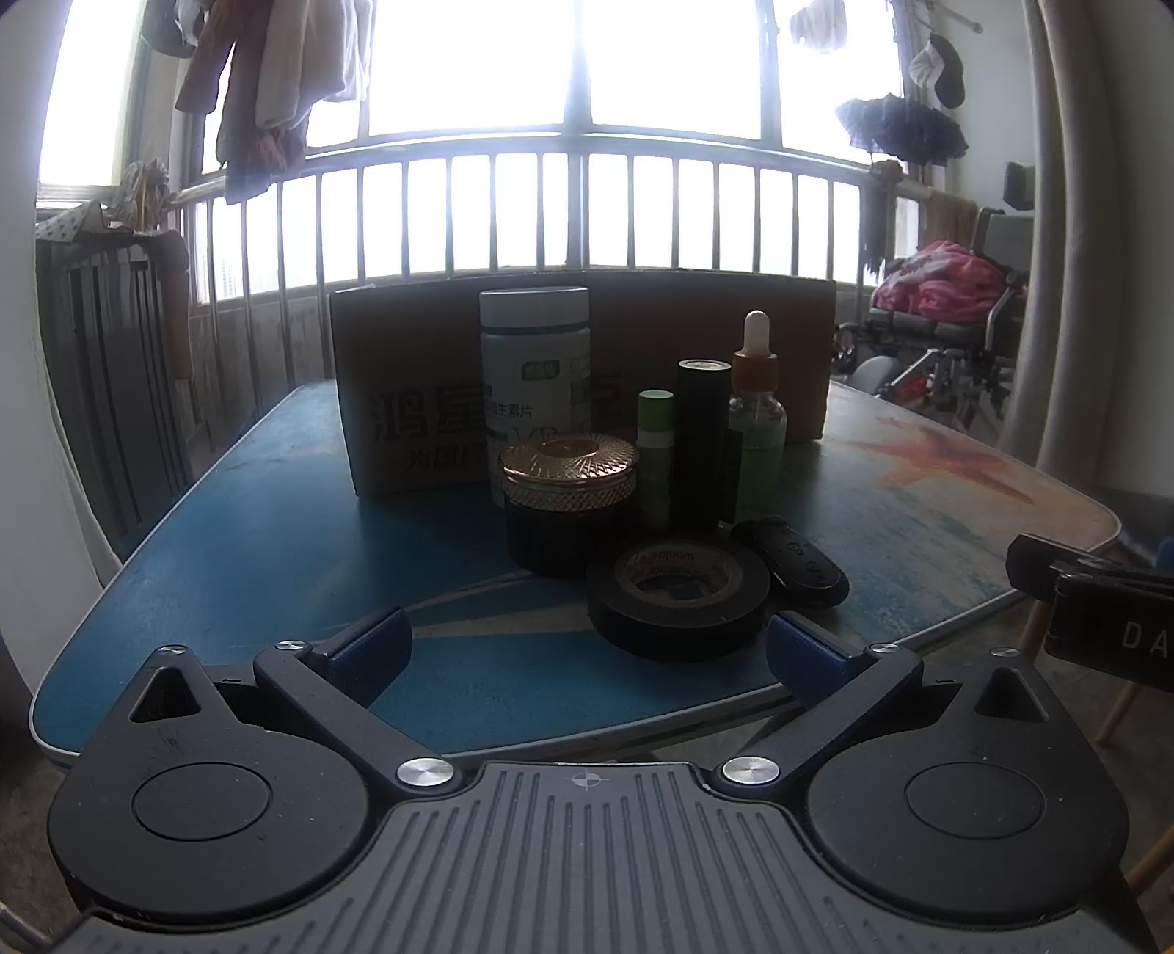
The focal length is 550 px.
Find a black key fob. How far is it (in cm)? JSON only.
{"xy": [797, 562], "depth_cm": 19.4}
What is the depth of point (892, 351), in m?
1.401
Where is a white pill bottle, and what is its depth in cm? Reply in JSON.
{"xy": [533, 358], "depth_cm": 24.0}
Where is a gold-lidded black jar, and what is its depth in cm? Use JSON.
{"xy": [566, 503], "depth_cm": 21.0}
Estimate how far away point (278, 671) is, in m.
0.079
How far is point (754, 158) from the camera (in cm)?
164.2
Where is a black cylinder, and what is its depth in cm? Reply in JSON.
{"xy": [702, 441], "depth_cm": 22.8}
